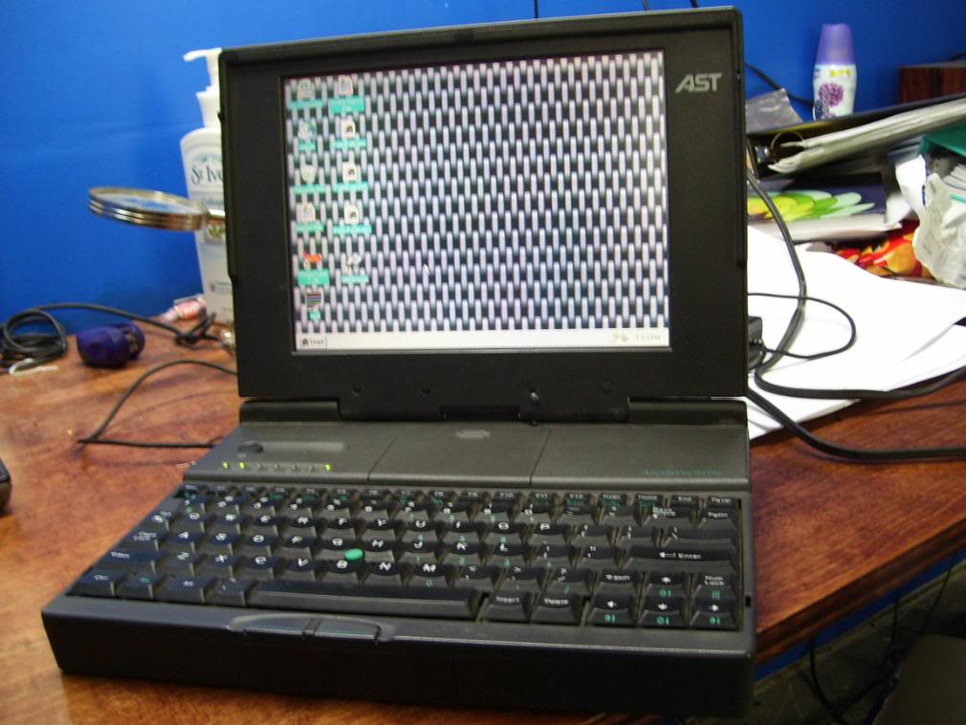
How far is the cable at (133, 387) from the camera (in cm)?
71.8
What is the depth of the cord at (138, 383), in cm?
71.8
